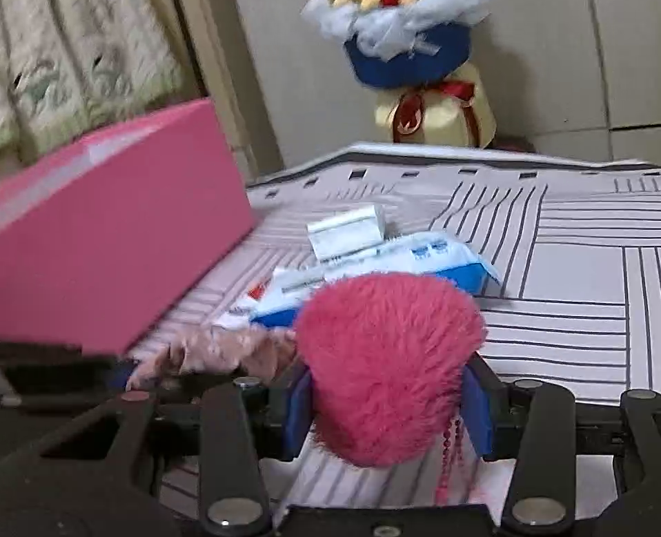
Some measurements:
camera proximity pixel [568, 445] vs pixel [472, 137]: pixel [568, 445]
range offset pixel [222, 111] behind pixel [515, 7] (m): 0.477
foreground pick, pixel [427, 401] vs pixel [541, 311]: pixel [427, 401]
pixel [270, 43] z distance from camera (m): 1.021
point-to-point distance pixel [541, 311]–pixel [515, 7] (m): 0.783
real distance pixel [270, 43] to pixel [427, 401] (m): 1.044
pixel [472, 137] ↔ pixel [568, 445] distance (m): 0.765
